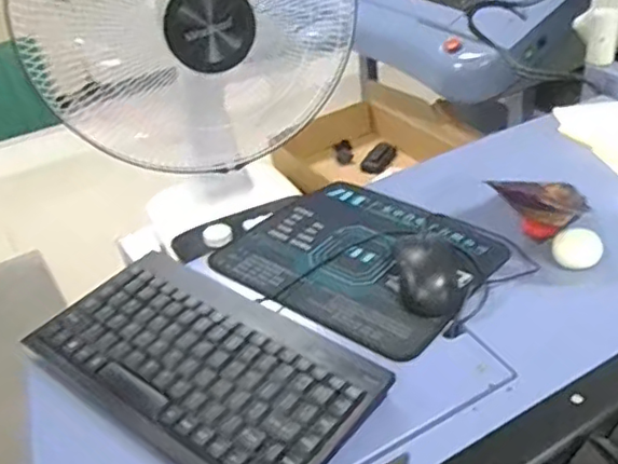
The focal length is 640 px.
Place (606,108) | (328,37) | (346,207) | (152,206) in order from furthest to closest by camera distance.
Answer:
(152,206)
(328,37)
(606,108)
(346,207)

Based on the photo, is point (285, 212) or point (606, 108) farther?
point (606, 108)

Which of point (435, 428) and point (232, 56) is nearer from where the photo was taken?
point (435, 428)

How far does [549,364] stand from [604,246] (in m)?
0.192

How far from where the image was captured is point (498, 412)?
0.488m

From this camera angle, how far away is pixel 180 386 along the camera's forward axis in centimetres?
51.6

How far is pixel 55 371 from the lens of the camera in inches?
21.91

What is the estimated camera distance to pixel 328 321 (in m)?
0.589

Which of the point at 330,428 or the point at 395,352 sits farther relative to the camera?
the point at 395,352

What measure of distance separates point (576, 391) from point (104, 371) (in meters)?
0.379

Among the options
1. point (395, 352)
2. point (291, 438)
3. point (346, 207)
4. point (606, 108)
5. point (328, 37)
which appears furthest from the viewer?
point (328, 37)

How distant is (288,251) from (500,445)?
0.301m

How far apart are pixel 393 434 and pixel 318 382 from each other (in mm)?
68

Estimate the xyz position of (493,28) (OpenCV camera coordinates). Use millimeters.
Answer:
(439, -484, 1479)

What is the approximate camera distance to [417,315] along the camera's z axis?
0.577m

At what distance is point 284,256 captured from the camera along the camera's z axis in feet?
2.209

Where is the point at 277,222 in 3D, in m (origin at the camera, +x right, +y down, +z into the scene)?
(-0.034, -0.010, 0.729)

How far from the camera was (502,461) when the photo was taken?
0.454 metres

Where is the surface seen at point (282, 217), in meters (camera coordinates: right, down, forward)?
(-0.029, -0.017, 0.736)

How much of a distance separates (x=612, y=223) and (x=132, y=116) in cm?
159.3

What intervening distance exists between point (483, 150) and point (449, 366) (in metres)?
0.358

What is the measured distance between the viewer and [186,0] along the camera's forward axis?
88.3cm

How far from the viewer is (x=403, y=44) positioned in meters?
1.577
